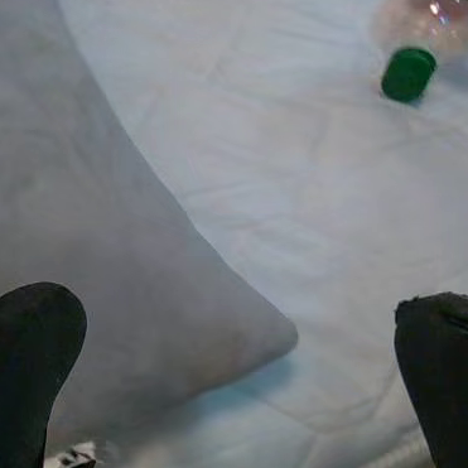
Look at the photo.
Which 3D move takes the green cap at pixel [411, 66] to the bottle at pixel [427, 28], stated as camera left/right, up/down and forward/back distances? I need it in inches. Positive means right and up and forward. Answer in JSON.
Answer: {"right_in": 1.1, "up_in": 1.7, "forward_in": 1.6}
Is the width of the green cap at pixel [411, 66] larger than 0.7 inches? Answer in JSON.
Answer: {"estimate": true}
